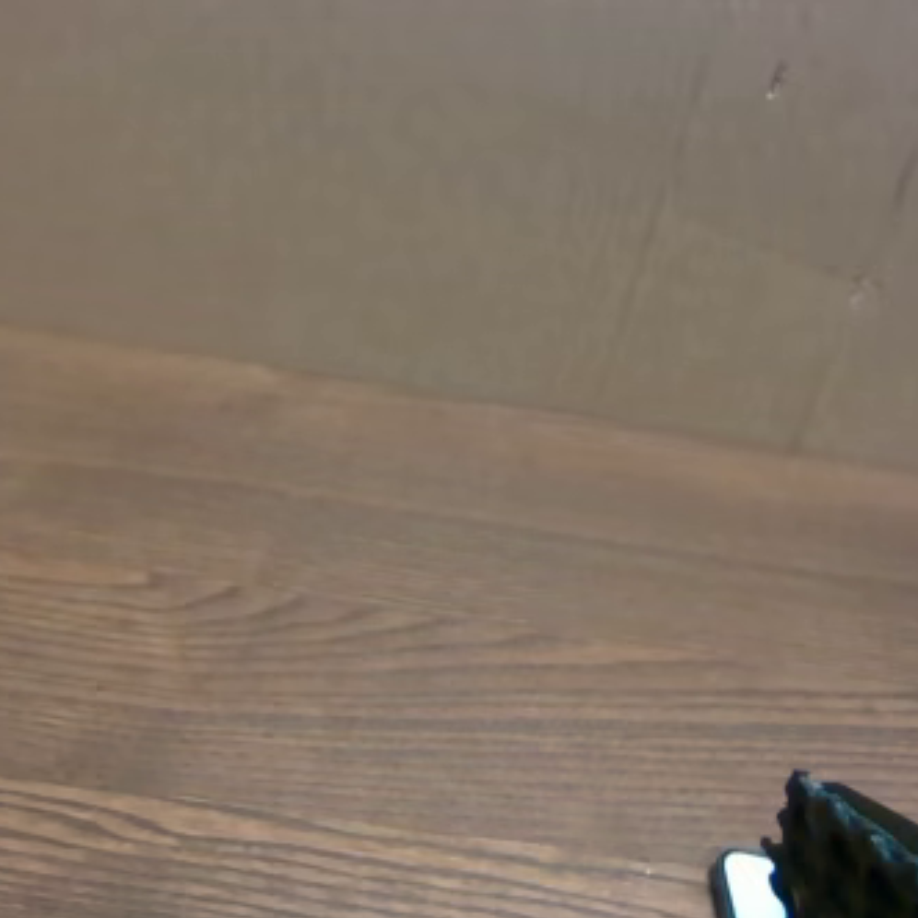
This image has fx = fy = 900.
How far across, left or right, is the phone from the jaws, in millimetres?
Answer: Right by 125mm
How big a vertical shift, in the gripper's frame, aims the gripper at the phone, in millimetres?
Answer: Down by 173mm
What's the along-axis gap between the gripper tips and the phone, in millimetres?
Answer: 128mm
